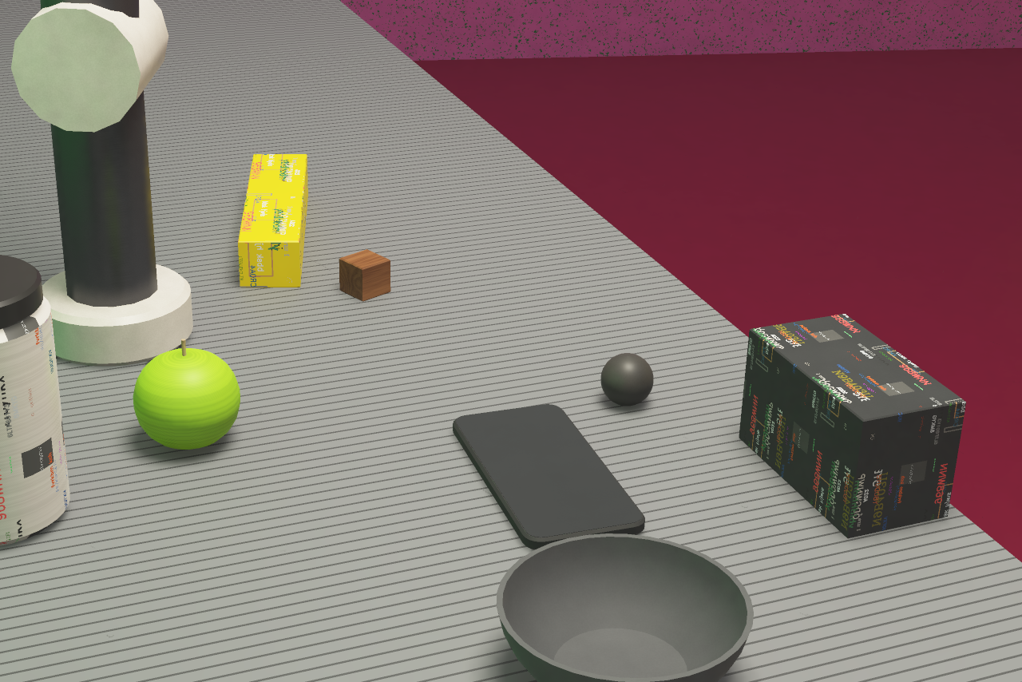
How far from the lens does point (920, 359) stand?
2.977 m

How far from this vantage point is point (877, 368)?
96.2cm

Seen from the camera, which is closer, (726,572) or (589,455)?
(726,572)

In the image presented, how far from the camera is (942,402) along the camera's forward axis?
92.6 cm

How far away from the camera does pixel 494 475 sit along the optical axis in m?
0.974

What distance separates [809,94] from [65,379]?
3532 millimetres

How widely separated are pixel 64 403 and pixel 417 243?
348 millimetres

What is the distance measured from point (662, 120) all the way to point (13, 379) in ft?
11.135

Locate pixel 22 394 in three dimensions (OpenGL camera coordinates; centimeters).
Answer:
(-25.5, -2.8, -87.6)

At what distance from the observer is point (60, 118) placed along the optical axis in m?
1.036

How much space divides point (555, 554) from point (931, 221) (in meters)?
2.900

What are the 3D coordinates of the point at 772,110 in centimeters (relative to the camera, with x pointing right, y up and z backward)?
(66.4, 58.5, -425.3)

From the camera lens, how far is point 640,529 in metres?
0.935

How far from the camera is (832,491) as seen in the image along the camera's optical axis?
37.19 inches

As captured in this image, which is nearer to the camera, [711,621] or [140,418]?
[711,621]

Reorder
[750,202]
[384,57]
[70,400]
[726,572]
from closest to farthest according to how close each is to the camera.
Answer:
[726,572]
[70,400]
[384,57]
[750,202]

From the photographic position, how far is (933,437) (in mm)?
930
